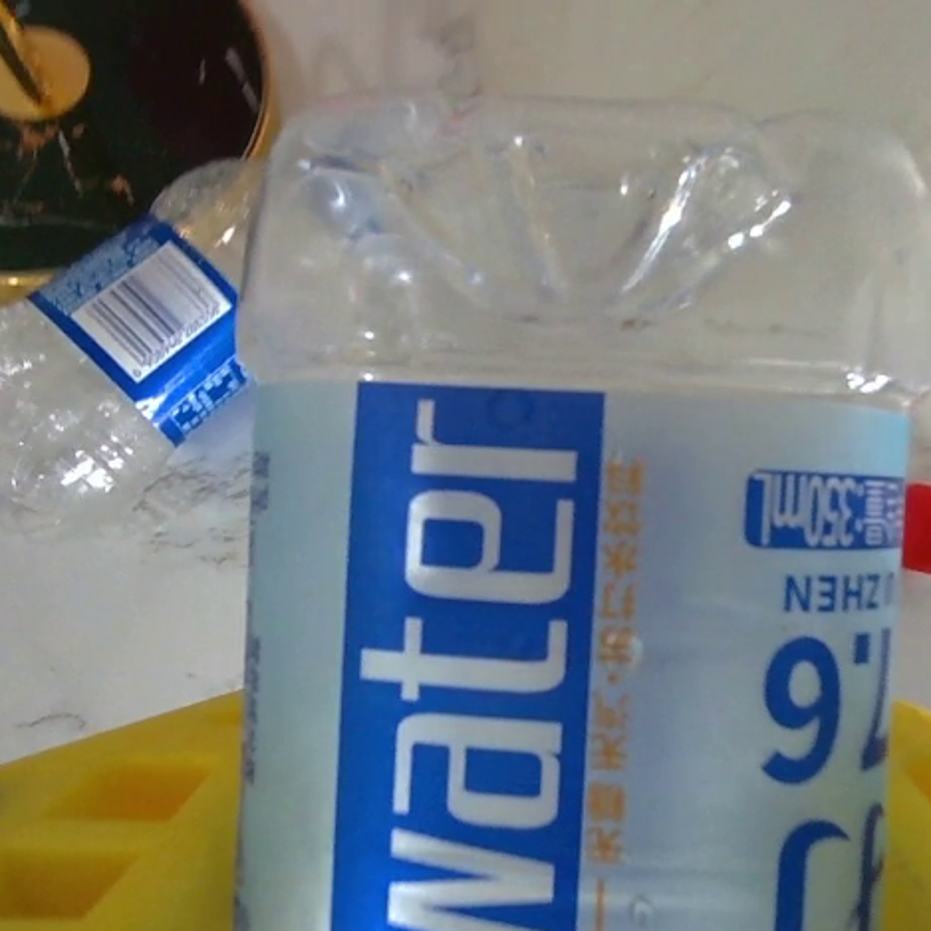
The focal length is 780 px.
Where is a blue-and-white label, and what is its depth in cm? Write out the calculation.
Position in the image: (145, 306)
Edges: (105, 372), (212, 266)
Span in pixels = sqrt((212 - 105)^2 + (372 - 266)^2) = 151 px
True span ≈ 4.0 cm
Depth = focal length * true span / span in pixels = 780 * 4.0 / 151 = 20.7 cm
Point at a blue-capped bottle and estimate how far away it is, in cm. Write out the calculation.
Position in the image: (60, 398)
Edges: (61, 275), (178, 443)
Span in pixels = sqrt((178 - 61)^2 + (443 - 275)^2) = 205 px
True span ≈ 5.4 cm
Depth = focal length * true span / span in pixels = 780 * 5.4 / 205 = 20.5 cm
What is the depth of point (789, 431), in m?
0.050
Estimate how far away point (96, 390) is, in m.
0.210
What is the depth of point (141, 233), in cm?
21.5
